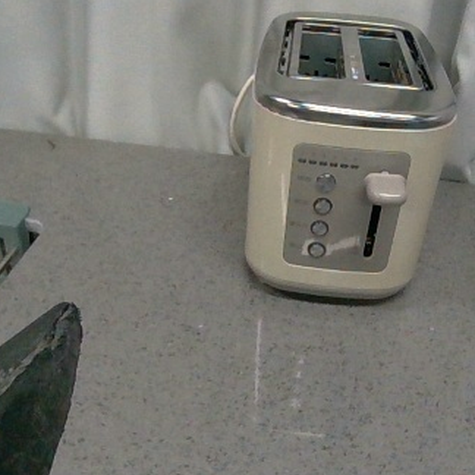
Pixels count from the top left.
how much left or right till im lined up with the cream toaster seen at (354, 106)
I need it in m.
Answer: Around 0.052 metres to the right.
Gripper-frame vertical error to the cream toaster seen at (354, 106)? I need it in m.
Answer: Move 0.068 metres down.
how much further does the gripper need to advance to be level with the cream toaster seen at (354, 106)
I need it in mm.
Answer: 307 millimetres.
